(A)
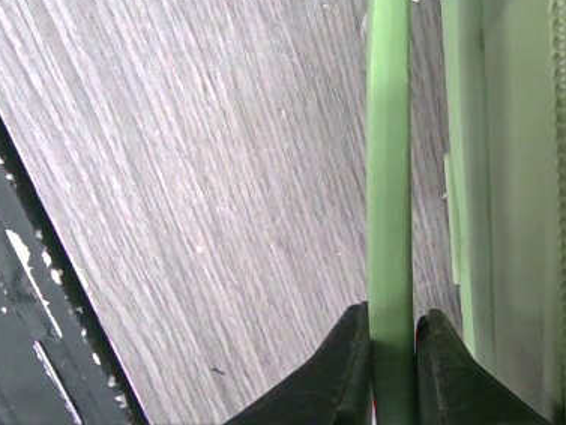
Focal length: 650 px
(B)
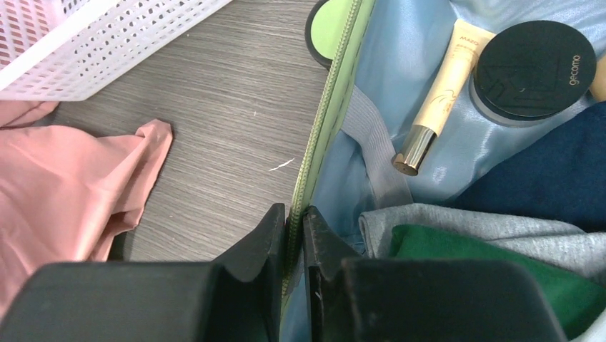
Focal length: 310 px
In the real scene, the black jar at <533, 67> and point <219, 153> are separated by 249mm, point to point.
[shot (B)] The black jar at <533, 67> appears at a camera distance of 190mm.
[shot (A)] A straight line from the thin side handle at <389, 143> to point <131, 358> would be 165mm long.
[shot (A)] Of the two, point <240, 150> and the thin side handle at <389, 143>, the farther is point <240, 150>.
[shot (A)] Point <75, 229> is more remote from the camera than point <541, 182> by 133mm.
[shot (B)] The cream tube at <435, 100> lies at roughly 203mm from the camera.
